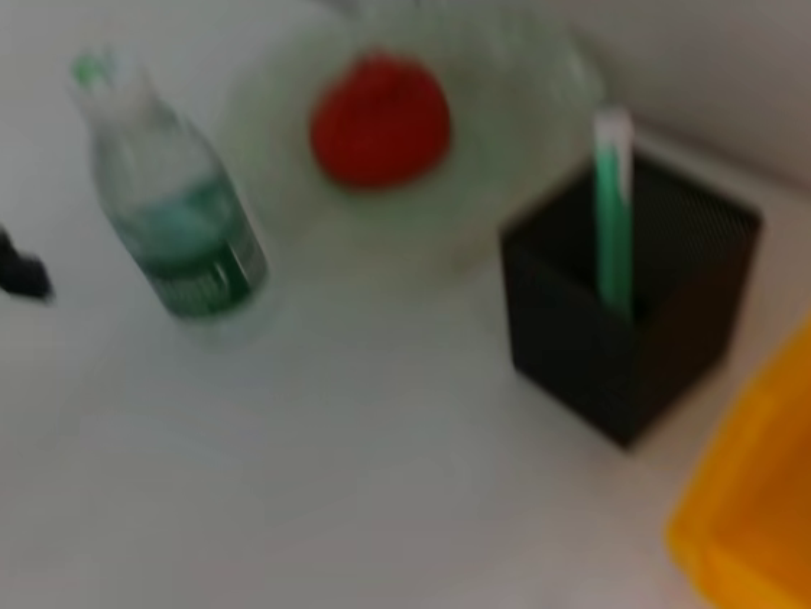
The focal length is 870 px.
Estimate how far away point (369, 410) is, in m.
0.43
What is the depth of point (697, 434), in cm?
39.6
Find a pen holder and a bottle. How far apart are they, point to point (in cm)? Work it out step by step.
Pen holder: at (615, 369), depth ≈ 34.9 cm
Bottle: at (169, 200), depth ≈ 39.7 cm
Difference in the image plane ≈ 20.1 cm
Depth difference = 39.7 - 34.9 = 4.8 cm
Straight-line distance = sqrt(difference in the image plane^2 + depth difference^2) = sqrt(20.1^2 + 4.8^2) = 20.7 cm
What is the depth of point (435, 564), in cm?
37.8
